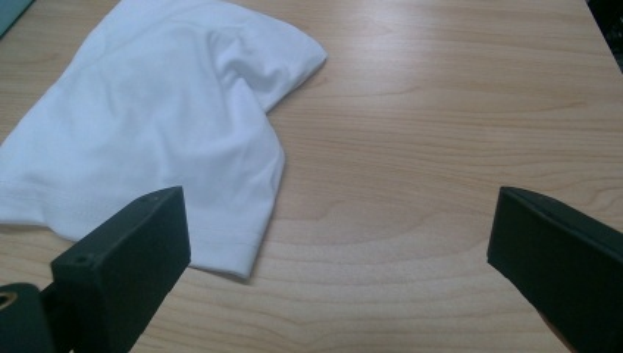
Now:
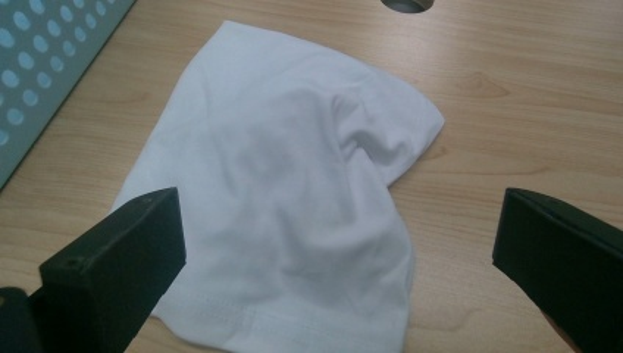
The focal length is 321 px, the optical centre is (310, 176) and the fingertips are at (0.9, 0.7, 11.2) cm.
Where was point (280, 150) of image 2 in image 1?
[160, 78]
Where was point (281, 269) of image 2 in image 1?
[161, 177]
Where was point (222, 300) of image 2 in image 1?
[101, 202]
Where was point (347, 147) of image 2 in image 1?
[226, 76]
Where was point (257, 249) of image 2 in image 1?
[136, 158]
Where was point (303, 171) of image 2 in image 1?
[181, 95]
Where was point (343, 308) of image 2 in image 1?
[214, 205]
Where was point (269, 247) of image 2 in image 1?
[147, 157]
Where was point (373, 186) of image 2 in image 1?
[248, 106]
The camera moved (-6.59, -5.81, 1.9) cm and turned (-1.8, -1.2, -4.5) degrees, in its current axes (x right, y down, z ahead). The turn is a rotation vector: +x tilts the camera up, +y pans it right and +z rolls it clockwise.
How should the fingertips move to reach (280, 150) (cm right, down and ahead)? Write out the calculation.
Same point in image 1: (160, 78)
Lens distortion: small
Without the rotation = (160, 78) rotated by (1.8, 1.2, 4.5) degrees = (175, 57)
Shift in x = 175 - 280 = -105 px
Pixels from centre = 175 - 310 = -135 px
Depth = (focal length * move right - pixels from centre * move ahead) / shift = (321 * (-6.59) - (-135) * 1.9) / (-105) = (-2115.39 - (-256.5)) / (-105) = -1858.89 / (-105) = 17.7 cm
Right of the camera = (x - centre x) * depth / focal length = (280 - 310) * 17.7 / 321 = -1.7 cm
Down from the camera = (y - centre y) * depth / focal length = (150 - 176) * 17.7 / 321 = -1.4 cm
Offset = (right, down, depth) - fingertips = (-1.7, -1.4, 17.7) - (0.9, 0.7, 11.2) = (-2.6, -2.1, 6.5) cm
Between the fingers? no
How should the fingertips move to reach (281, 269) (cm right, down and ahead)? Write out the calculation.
Same point in image 1: (161, 177)
Lens distortion: small
Without the rotation = (161, 177) rotated by (1.8, 1.2, 4.5) degrees = (170, 156)
Shift in y = 156 - 269 = -113 px
Pixels from centre = 156 - 176 = -20 px
Depth = (focal length * move down - pixels from centre * move ahead) / shift = (321 * (-5.81) - (-20) * 1.9) / (-113) = (-1865.01 - (-38)) / (-113) = -1827.01 / (-113) = 16.2 cm
Right of the camera = (x - centre x) * depth / focal length = (281 - 310) * 16.2 / 321 = -1.5 cm
Down from the camera = (y - centre y) * depth / focal length = (269 - 176) * 16.2 / 321 = 4.7 cm
Offset = (right, down, depth) - fingertips = (-1.5, 4.7, 16.2) - (0.9, 0.7, 11.2) = (-2.4, 4.0, 5.0) cm
Between the fingers? no
